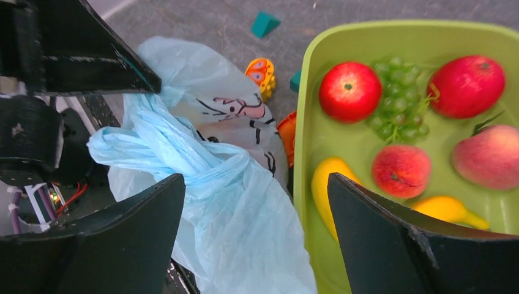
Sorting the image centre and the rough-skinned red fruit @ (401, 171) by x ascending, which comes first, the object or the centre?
The centre.

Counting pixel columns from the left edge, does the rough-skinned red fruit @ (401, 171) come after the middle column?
Yes.

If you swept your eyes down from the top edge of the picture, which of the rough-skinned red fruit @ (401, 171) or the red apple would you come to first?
The red apple.

